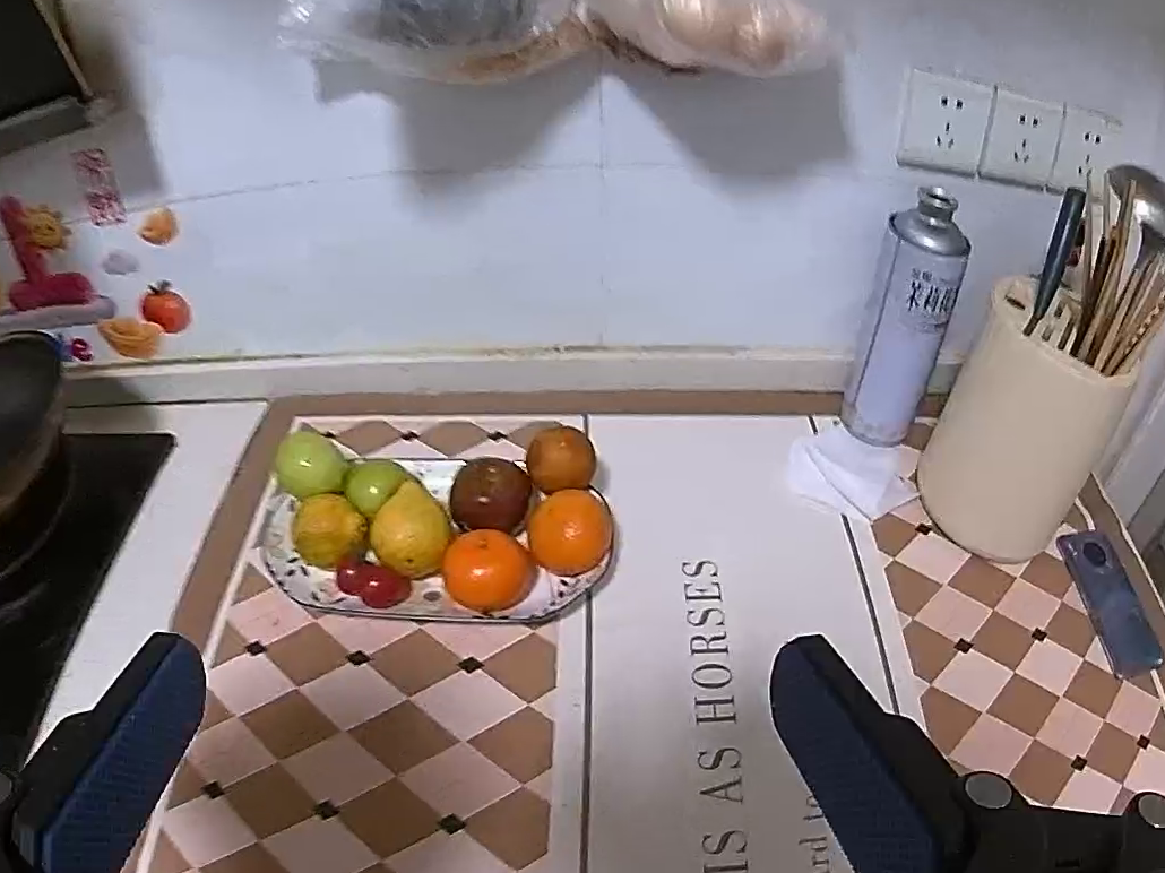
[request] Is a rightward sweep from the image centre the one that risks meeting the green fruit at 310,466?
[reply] no
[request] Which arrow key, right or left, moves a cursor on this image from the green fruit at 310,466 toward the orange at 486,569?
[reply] right
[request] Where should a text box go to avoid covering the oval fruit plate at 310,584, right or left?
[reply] right
